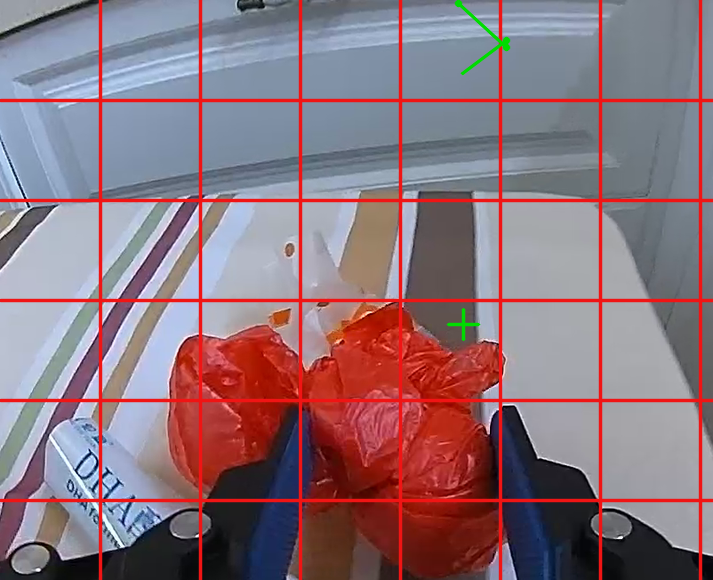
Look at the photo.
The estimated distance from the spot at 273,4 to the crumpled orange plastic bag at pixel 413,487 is 45.7 cm.
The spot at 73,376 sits 21.4 cm from the camera.
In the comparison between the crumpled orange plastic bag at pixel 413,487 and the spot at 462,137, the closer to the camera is the crumpled orange plastic bag at pixel 413,487.
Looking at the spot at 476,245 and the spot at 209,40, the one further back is the spot at 209,40.
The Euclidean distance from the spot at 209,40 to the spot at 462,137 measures 28.2 cm.
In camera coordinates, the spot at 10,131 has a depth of 53.0 cm.
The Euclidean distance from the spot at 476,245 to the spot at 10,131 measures 56.6 cm.
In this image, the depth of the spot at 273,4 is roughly 44.5 cm.
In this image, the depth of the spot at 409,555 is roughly 11.6 cm.
